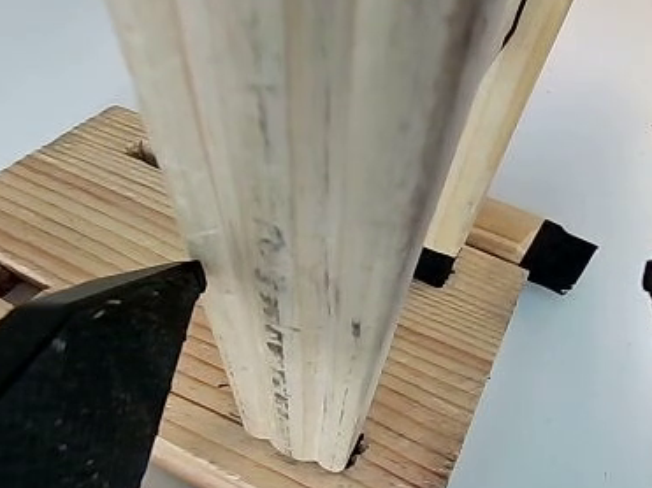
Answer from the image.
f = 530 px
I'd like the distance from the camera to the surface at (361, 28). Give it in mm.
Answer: 62 mm.
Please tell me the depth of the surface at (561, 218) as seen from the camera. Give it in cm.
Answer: 28.1 cm.
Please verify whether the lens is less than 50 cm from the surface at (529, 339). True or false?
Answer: True.
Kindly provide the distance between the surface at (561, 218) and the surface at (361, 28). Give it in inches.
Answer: 10.0 in.
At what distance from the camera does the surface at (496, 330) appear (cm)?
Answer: 20.9 cm.
